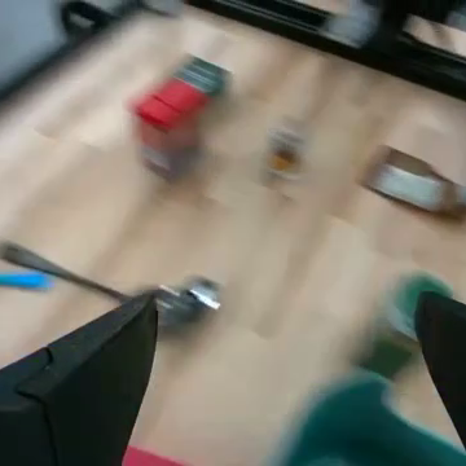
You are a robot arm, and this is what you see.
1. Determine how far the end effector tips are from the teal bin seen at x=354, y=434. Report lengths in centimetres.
22.6 centimetres
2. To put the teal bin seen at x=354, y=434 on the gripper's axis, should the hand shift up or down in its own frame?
down
